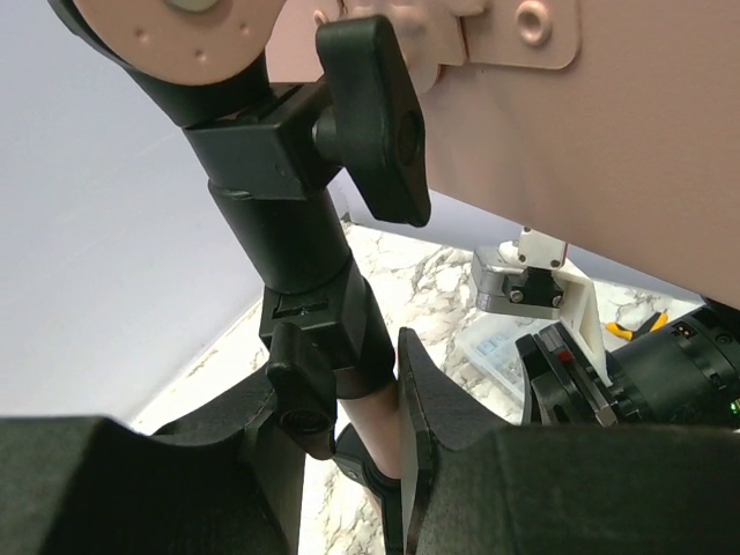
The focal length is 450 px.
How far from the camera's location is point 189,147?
24.83 inches

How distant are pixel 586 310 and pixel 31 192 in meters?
0.571

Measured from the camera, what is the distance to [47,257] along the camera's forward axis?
52.5 cm

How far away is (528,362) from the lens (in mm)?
244

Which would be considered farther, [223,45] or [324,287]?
[324,287]

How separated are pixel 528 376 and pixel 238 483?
212mm

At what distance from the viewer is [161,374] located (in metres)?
0.675

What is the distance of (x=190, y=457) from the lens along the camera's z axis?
0.146 feet

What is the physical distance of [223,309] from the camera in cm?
74.0

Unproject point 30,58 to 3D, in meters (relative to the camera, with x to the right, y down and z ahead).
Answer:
(-0.359, -0.235, 0.470)

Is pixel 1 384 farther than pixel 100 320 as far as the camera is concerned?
No

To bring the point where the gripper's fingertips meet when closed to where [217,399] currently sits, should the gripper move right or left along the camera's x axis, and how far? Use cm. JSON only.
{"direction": "left", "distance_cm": 2.4}

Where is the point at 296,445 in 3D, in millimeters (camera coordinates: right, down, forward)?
(-17, 36, 101)

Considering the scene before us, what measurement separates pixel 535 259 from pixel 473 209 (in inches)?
22.04

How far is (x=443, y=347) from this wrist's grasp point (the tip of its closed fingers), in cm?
48.4

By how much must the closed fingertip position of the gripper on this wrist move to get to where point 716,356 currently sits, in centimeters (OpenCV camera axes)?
(16.3, 1.5, 5.5)

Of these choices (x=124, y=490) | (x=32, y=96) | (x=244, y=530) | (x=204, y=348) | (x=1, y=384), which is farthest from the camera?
(x=204, y=348)

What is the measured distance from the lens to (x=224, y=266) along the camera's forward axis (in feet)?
2.378

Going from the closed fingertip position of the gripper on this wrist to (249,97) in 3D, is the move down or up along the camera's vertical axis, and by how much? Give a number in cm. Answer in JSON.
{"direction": "up", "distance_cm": 5.5}

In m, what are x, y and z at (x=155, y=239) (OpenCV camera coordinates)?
(-0.302, -0.060, 0.624)

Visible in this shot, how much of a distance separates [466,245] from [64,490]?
2.555 feet

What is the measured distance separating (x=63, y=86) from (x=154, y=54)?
548 millimetres

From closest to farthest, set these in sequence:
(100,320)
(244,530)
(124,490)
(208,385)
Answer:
(124,490)
(244,530)
(100,320)
(208,385)

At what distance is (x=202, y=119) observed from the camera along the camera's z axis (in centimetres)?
9.0

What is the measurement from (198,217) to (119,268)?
0.132m

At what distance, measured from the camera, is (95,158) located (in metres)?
0.540

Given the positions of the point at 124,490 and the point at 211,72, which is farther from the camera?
the point at 211,72
